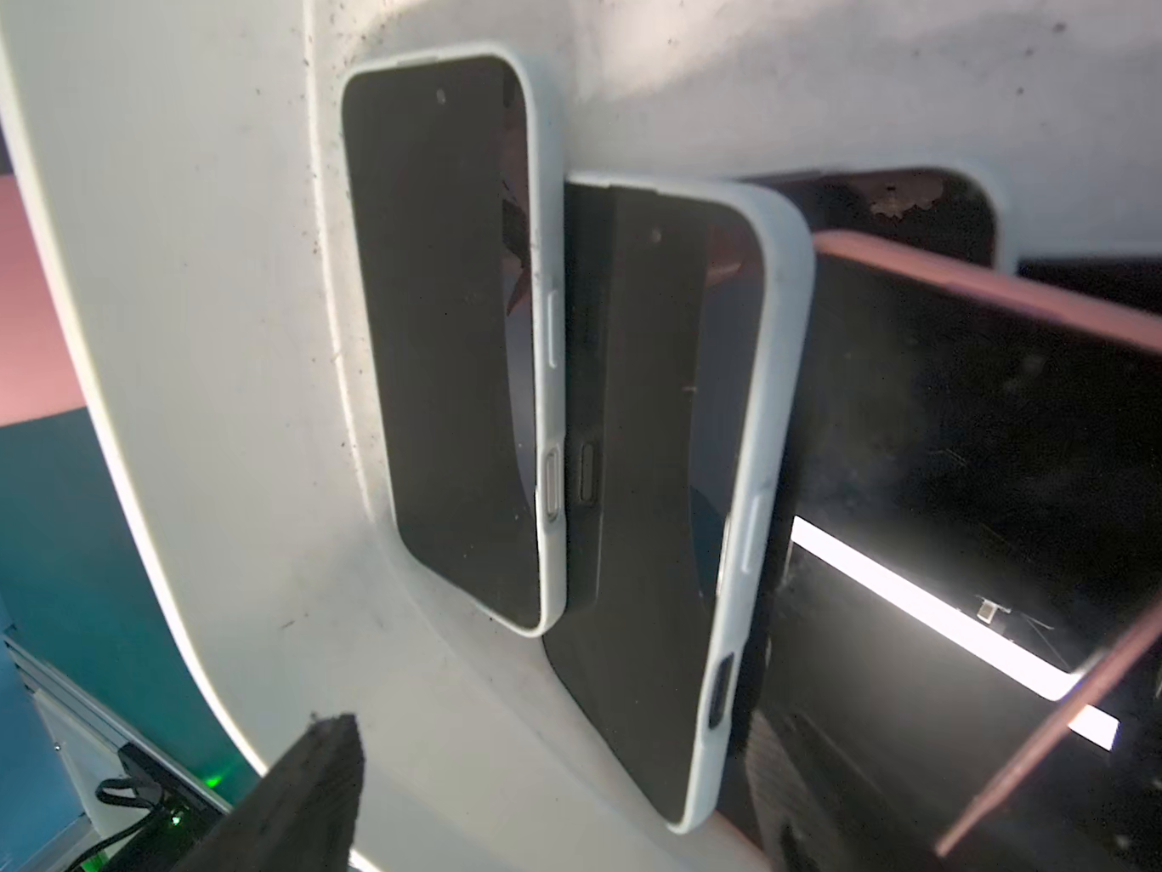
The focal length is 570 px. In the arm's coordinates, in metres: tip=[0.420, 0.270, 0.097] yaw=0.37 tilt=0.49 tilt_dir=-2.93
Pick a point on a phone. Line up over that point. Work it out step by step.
Phone: at (444, 115)
Going straight down, the gripper lands at: (657, 608)
Gap right in the image ≈ -0.058 m
Gap up in the image ≈ 0.097 m
Image right, in the arm's axes = (cos(yaw), sin(yaw)) = (cos(0.37), sin(0.37)) = (0.932, 0.362)
Image up, in the arm's axes = (-sin(yaw), cos(yaw)) = (-0.362, 0.932)
Move = gap right × image right + gap up × image up = -0.058 × (0.932, 0.362) + 0.097 × (-0.362, 0.932) = (-0.089, 0.069) m
New position = tip + move = (0.420, 0.270) + (-0.089, 0.069) = (0.331, 0.339) m
Length of the move = √((-0.089)² + 0.069²) = 0.113 m
Lined up before moving (within 0.02 m)? 0.113 ≥ 0.02, so no
